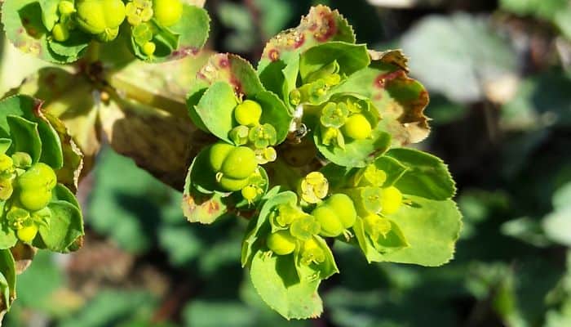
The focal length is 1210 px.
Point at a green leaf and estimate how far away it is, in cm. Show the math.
Location: (459, 55)
Edge pixels: (402, 41), (516, 69)
Span in pixels = √((516 - 402)² + (69 - 41)²) = 117 px
Real span ≈ 1.5 cm
Depth = focal length · real span / span in pixels = 1210 · 1.5 / 117 = 15.5 cm
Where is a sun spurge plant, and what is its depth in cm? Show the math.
Location: (317, 160)
Edge pixels: (232, 55), (383, 261)
Span in pixels = √((383 - 232)² + (261 - 55)²) = 255 px
Real span ≈ 1.9 cm
Depth = focal length · real span / span in pixels = 1210 · 1.9 / 255 = 9.0 cm
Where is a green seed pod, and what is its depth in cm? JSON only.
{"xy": [37, 178], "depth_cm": 8.7}
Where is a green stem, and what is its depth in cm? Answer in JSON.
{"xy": [148, 97], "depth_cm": 10.5}
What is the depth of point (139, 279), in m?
0.165
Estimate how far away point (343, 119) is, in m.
0.090
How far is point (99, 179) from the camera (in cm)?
15.2
